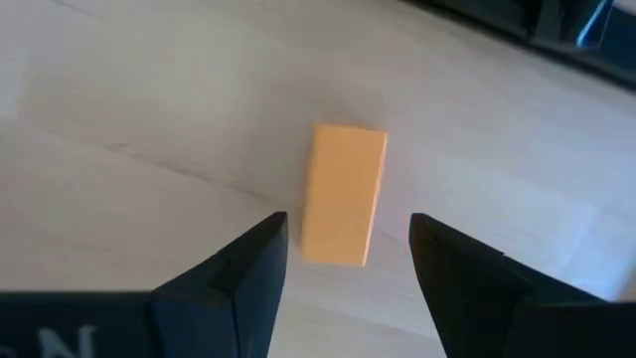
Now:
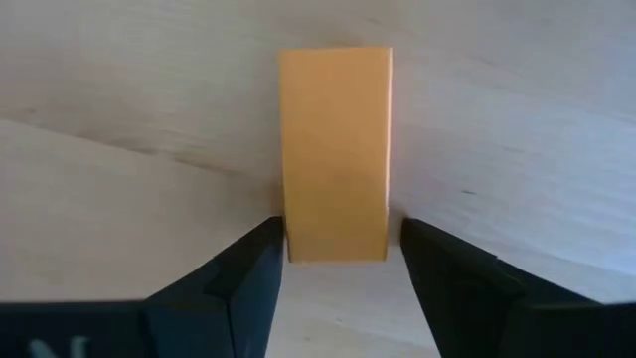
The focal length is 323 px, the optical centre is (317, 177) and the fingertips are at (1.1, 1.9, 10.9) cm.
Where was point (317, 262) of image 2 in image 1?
[322, 260]
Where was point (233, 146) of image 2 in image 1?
[269, 181]
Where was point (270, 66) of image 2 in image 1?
[304, 129]
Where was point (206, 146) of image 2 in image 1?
[250, 179]
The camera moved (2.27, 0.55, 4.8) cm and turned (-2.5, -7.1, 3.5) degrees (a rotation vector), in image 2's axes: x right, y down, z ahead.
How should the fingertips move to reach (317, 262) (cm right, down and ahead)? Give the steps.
Same point in image 1: (322, 260)
Lens distortion: small
Corrected for the turn = (322, 260) rotated by (2.5, 7.1, -3.5) degrees = (367, 244)
Parallax in x = 367 - 317 = 50 px
Pixels from centre = 367 - 317 = 50 px
Depth = (focal length * move right - pixels from centre * move ahead) / parallax = (323 * 2.27 - 50 * 4.8) / 50 = (733.21 - 240) / 50 = 493.21 / 50 = 9.9 cm
Right of the camera = (x - centre x) * depth / focal length = (317 - 317) * 9.9 / 323 = 0.0 cm
Down from the camera = (y - centre y) * depth / focal length = (262 - 177) * 9.9 / 323 = 2.6 cm
Offset = (right, down, depth) - fingertips = (0.0, 2.6, 9.9) - (1.1, 1.9, 10.9) = (-1.1, 0.7, -1.0) cm
Between the fingers? yes
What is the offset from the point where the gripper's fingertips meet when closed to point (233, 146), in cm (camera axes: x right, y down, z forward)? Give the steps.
Same point in image 1: (269, 181)
Lens distortion: small
Corrected for the turn = (269, 181) rotated by (2.5, 7.1, -3.5) degrees = (309, 169)
Parallax in x = 309 - 233 = 76 px
Pixels from centre = 309 - 317 = -8 px
Depth = (focal length * move right - pixels from centre * move ahead) / parallax = (323 * 2.27 - (-8) * 4.8) / 76 = (733.21 - (-38.4)) / 76 = 771.61 / 76 = 10.2 cm
Right of the camera = (x - centre x) * depth / focal length = (233 - 317) * 10.2 / 323 = -2.7 cm
Down from the camera = (y - centre y) * depth / focal length = (146 - 177) * 10.2 / 323 = -1.0 cm
Offset = (right, down, depth) - fingertips = (-2.7, -1.0, 10.2) - (1.1, 1.9, 10.9) = (-3.8, -2.9, -0.7) cm
Between the fingers? no
